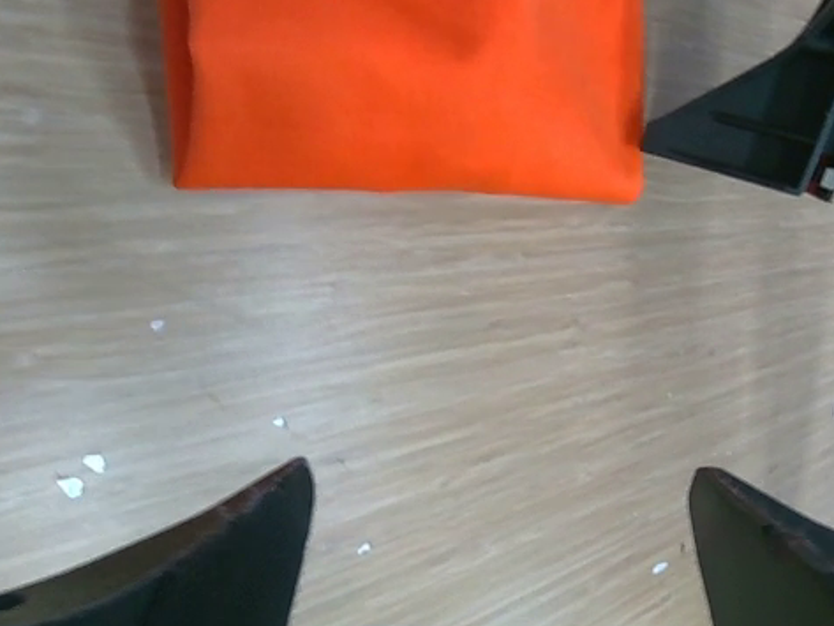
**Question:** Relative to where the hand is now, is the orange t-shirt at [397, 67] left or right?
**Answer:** left

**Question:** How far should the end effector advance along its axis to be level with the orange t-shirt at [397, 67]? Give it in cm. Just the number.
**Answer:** 15.0

